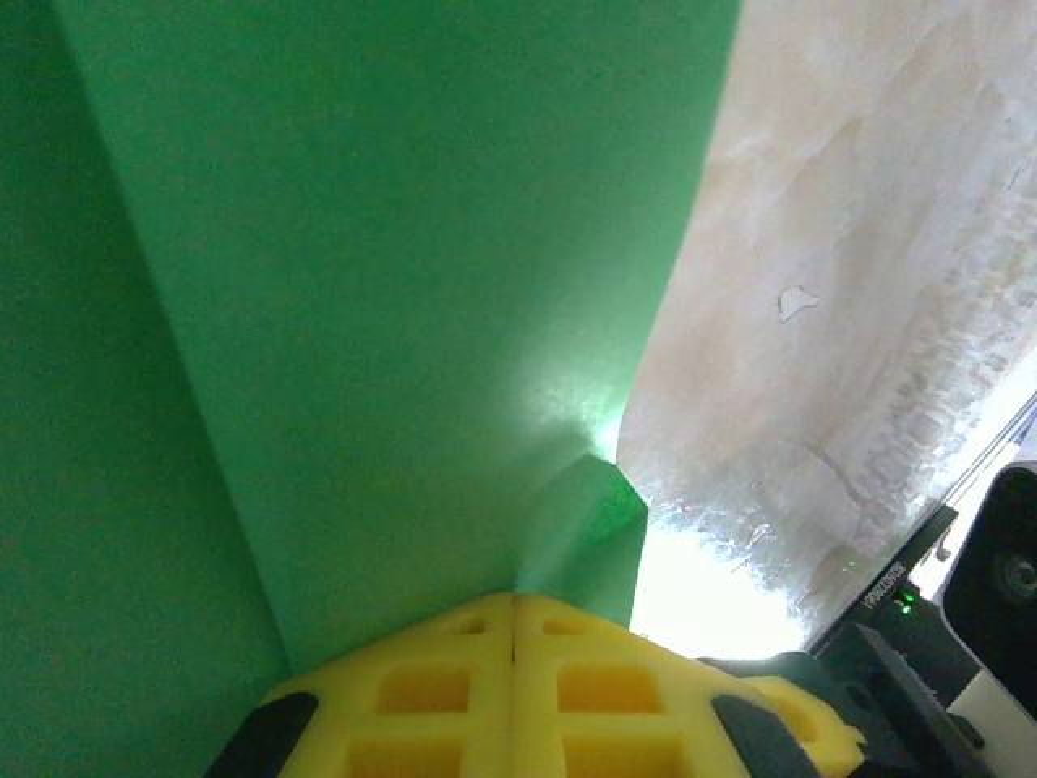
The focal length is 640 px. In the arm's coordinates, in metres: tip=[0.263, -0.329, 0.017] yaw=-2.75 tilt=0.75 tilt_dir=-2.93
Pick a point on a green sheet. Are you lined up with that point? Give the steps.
Green sheet: pixel (405, 214)
Spot straight below the gripper: (508, 622)
Gap right in the picture ~ -0.013 m
Gap up in the picture ~ 0.064 m
Picture right, in the arm's axes = (cos(yaw), sin(yaw)) = (cos(-2.75), sin(-2.75)) = (-0.924, -0.382)
Picture up, in the arm's axes = (-sin(yaw), cos(yaw)) = (0.382, -0.924)
Move = gap right * picture right + gap up * picture up = -0.013 * (-0.924, -0.382) + 0.064 * (0.382, -0.924) = (0.036, -0.054) m
New position = tip + move = (0.263, -0.329) + (0.036, -0.054) = (0.299, -0.383) m
Distance to move = sqrt(0.036**2 + (-0.054)**2) = 0.065 m
Lined up (within 0.02 m)? 0.065 >= 0.02, so no
